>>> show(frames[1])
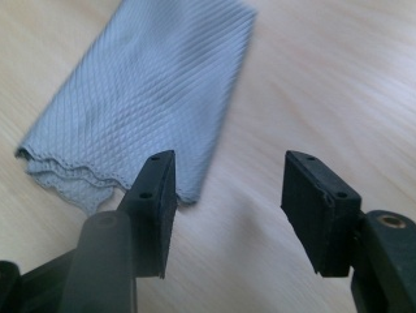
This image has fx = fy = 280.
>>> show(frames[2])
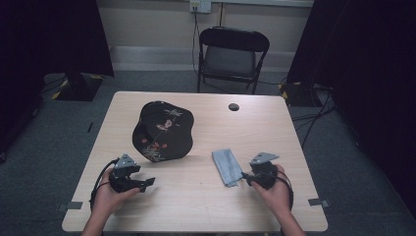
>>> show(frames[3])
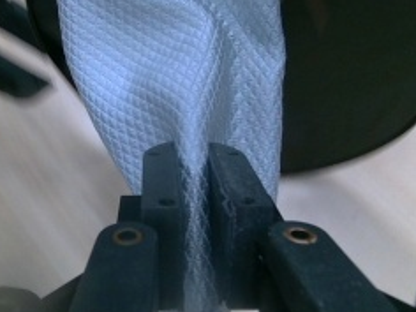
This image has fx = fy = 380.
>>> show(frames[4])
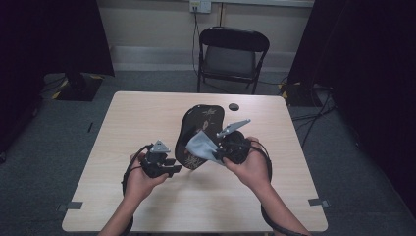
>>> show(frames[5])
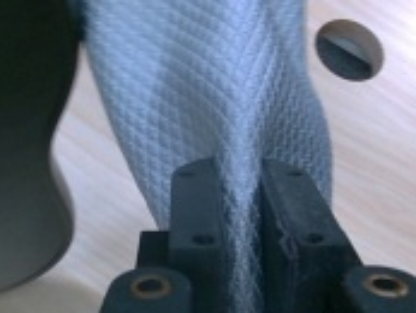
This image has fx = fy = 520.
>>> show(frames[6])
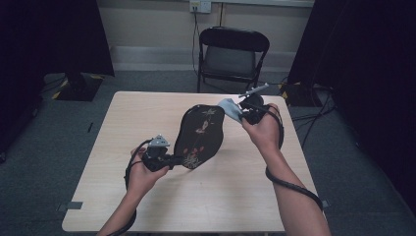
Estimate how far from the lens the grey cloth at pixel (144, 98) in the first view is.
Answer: approximately 14.0 cm
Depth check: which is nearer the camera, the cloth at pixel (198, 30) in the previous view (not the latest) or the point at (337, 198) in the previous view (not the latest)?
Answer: the cloth at pixel (198, 30) in the previous view (not the latest)
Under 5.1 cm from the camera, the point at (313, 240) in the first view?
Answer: nope
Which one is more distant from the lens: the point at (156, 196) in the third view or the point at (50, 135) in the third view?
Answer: the point at (50, 135) in the third view
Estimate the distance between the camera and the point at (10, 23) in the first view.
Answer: approximately 14.9 cm
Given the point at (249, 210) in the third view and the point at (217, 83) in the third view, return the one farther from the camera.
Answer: the point at (217, 83) in the third view
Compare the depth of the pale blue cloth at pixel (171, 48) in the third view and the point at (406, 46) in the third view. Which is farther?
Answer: the point at (406, 46) in the third view
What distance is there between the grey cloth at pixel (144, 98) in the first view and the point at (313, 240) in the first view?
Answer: approximately 10.1 cm
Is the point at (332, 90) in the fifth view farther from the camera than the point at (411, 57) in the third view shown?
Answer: yep
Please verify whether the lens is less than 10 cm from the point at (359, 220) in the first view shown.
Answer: yep
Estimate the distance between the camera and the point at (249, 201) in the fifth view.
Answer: approximately 9.4 cm
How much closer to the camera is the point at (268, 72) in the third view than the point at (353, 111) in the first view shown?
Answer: 4.1 cm
